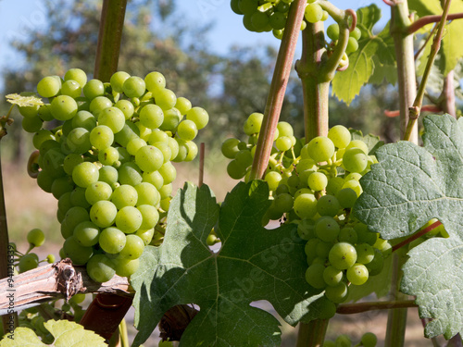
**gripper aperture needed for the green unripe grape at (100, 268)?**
I'd put it at 14mm.

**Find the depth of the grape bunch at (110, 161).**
Roughly 405mm from the viewpoint.

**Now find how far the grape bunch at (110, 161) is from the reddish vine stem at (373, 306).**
176mm

